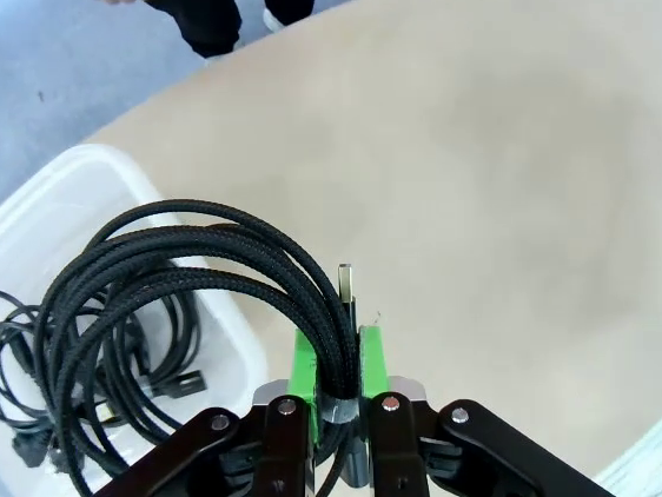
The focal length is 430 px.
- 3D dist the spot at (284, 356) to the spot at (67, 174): 23.2 centimetres
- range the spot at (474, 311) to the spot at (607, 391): 21.0 centimetres
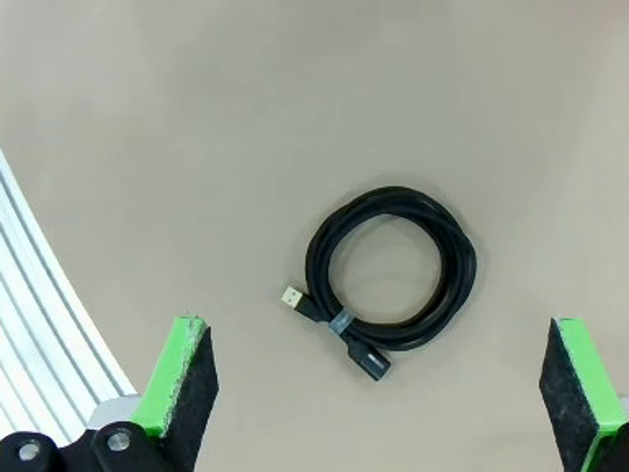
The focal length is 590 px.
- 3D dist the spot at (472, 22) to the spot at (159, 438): 45.3 centimetres
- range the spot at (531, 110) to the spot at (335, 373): 26.3 centimetres
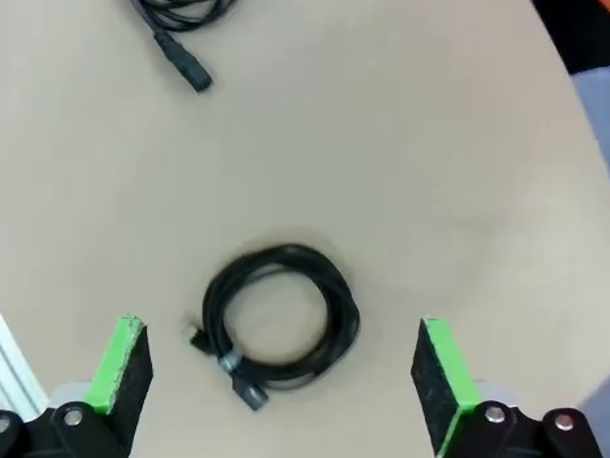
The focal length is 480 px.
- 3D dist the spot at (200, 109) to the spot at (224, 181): 6.4 centimetres
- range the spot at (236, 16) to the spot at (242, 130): 10.2 centimetres
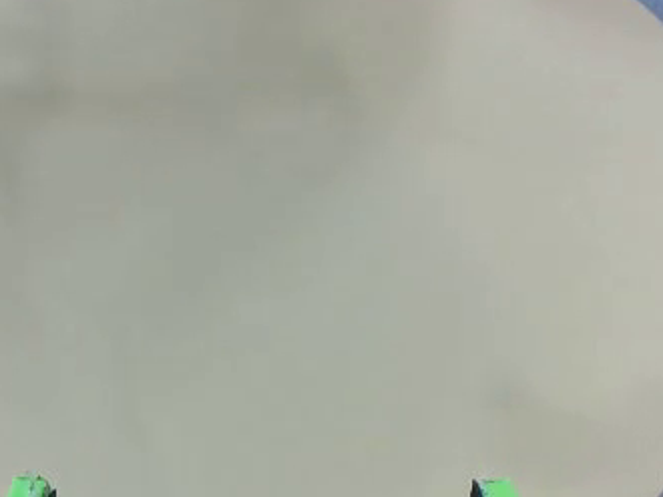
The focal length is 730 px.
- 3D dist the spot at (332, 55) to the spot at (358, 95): 3.4 centimetres
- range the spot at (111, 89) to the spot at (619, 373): 38.4 centimetres
